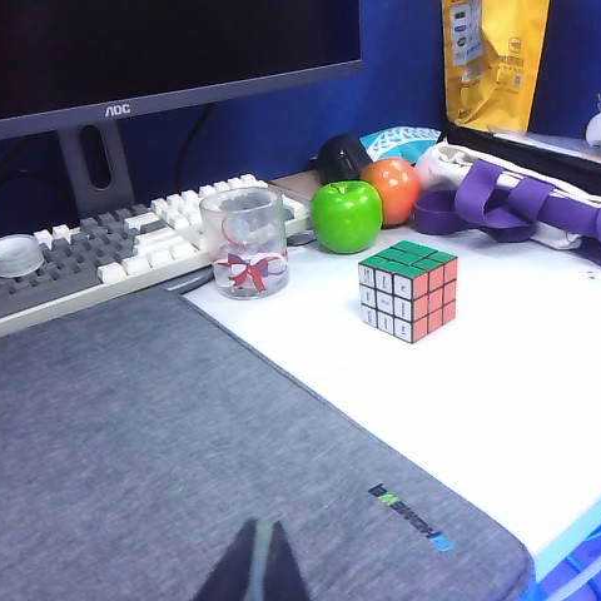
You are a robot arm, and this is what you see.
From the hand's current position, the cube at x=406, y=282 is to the right.
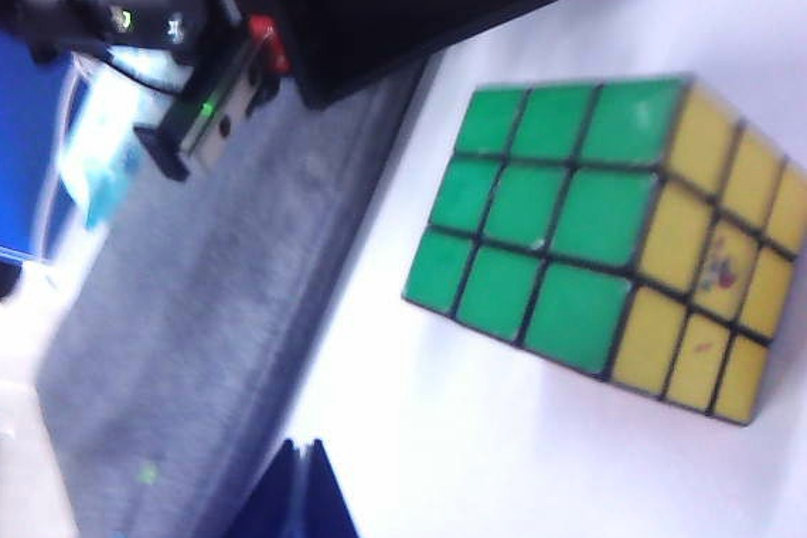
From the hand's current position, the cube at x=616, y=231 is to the right.
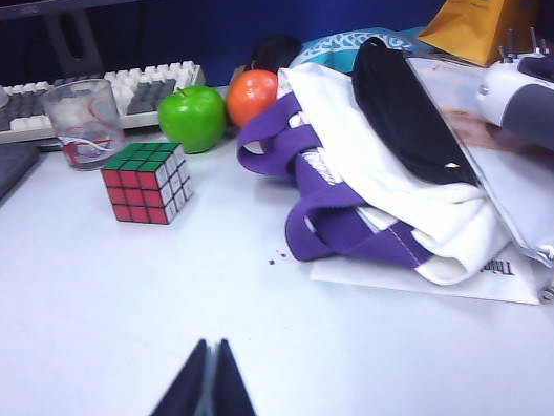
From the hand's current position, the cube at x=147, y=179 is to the left.
